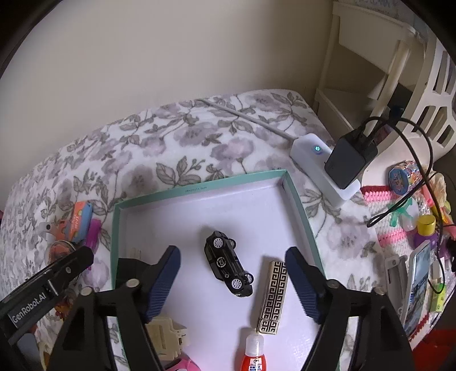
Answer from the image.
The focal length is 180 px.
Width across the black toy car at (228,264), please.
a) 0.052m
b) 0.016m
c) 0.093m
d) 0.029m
d) 0.029m
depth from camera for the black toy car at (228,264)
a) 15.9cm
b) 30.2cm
a) 15.9cm
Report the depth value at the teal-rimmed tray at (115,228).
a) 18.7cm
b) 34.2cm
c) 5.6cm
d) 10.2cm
a) 18.7cm
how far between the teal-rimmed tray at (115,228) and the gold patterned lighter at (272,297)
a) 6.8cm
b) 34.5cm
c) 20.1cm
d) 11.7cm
c) 20.1cm
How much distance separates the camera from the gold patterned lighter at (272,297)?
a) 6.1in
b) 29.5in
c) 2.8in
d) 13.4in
a) 6.1in
